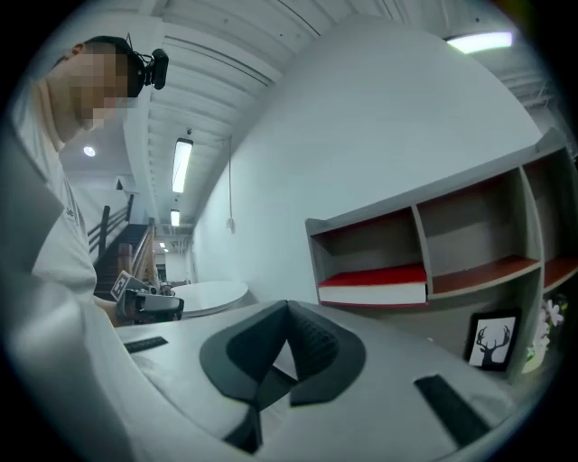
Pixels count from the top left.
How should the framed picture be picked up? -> Gently, by the sides of its frame
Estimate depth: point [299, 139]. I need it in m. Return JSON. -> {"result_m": 0.671}
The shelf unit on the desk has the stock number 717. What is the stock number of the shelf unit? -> The shelf unit's stock number is 717.
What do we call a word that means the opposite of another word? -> A word that means the opposite of another is called an antonym.
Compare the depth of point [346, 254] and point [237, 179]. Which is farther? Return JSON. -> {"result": "point [237, 179]"}
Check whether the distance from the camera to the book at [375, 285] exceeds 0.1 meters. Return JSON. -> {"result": true}
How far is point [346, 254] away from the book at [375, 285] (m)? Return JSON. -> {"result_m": 0.223}
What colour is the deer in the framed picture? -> Black
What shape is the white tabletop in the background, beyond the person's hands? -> It has a rounded shape.
